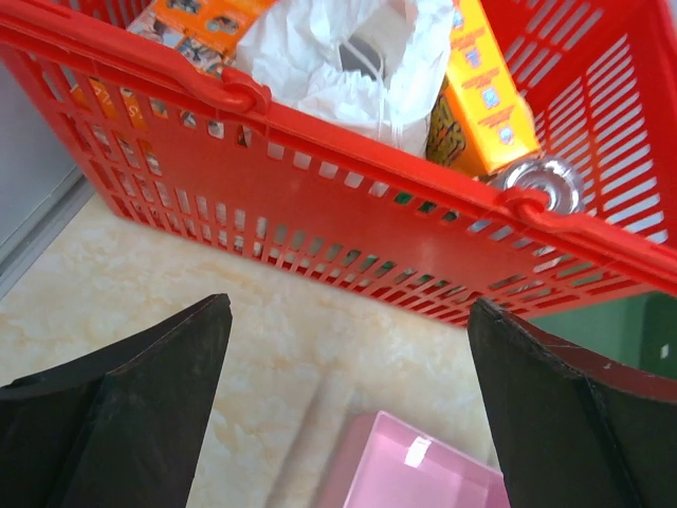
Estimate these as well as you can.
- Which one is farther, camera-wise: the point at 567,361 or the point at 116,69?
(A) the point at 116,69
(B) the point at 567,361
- (A)
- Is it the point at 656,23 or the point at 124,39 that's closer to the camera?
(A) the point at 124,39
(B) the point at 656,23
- (A)
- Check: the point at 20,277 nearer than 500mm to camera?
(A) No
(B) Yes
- (B)
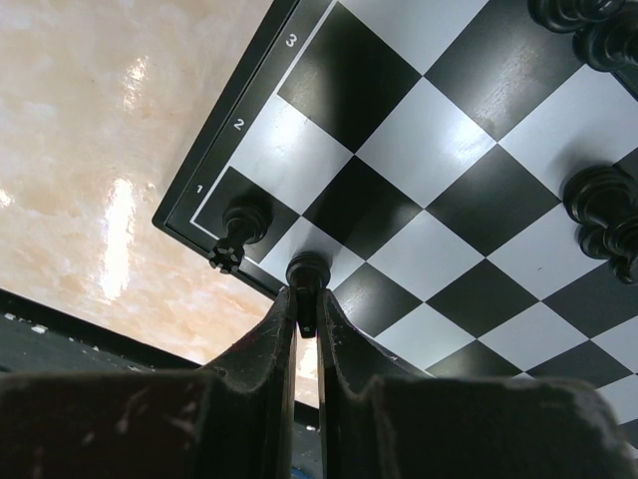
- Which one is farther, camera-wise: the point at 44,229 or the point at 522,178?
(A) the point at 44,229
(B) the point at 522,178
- (A)
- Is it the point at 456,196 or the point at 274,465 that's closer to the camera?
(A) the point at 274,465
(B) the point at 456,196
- (A)
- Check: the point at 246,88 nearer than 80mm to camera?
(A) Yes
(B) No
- (B)
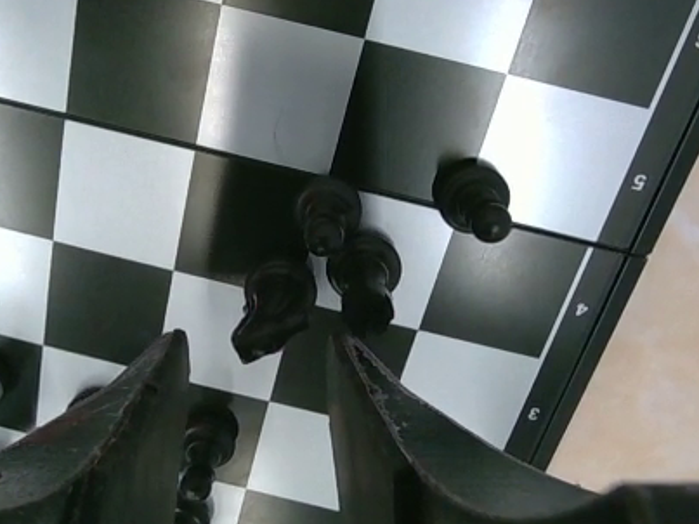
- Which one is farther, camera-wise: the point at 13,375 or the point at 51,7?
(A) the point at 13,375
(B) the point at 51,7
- (A)
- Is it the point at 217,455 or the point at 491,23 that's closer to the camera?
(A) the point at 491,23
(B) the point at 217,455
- (A)
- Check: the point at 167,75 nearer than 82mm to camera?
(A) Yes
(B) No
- (B)
